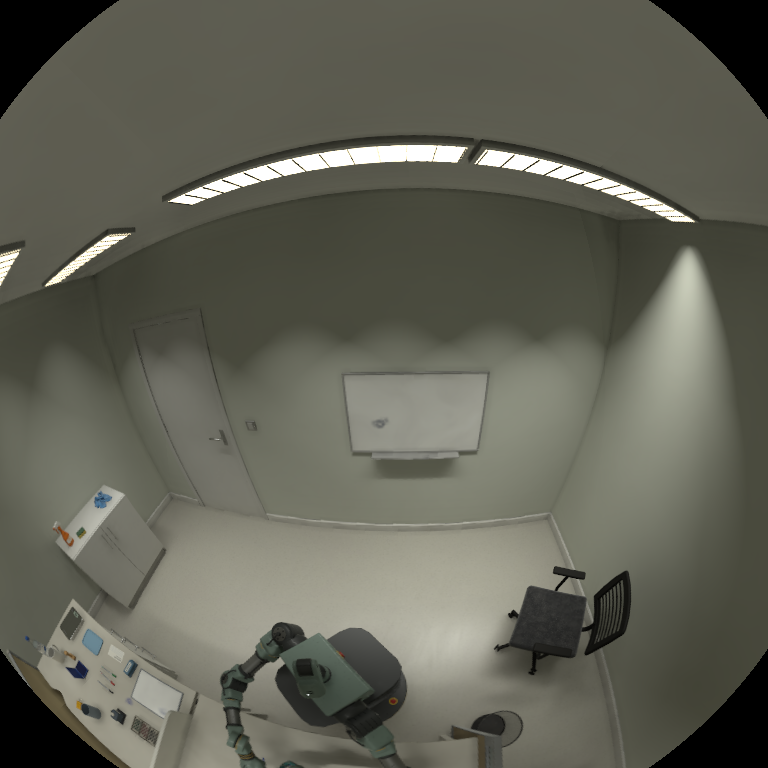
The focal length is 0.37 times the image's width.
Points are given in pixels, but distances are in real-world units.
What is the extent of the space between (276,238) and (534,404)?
6.294 ft

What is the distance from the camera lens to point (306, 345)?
163.6 cm

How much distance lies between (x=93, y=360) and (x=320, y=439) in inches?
90.08

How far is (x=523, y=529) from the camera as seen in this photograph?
84.88 inches

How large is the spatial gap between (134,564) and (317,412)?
2.264 m

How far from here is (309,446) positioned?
1960 mm

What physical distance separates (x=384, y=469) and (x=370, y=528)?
29.74 inches

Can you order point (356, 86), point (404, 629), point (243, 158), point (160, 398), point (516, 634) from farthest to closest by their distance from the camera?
point (160, 398) > point (404, 629) > point (516, 634) > point (243, 158) > point (356, 86)

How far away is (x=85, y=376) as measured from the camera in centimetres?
146.8

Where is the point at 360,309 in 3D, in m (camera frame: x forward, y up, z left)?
(1.528, 0.415, 0.131)

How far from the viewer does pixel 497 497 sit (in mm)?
2089

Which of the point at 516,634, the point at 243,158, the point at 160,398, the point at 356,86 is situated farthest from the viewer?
the point at 160,398

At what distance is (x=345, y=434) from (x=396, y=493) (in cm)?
67.0

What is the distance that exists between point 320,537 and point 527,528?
192.4 cm

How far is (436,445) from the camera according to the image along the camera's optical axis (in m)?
1.868

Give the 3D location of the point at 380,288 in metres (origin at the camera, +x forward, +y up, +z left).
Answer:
(1.471, 0.520, 0.019)

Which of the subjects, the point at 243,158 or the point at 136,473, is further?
the point at 136,473

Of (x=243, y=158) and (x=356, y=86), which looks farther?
(x=243, y=158)

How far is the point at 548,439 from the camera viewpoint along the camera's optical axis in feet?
5.976

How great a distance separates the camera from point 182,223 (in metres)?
1.151

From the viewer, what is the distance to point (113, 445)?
176.4 cm

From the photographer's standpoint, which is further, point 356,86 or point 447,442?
point 447,442

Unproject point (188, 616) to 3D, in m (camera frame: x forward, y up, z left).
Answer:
(1.311, -1.878, 1.579)
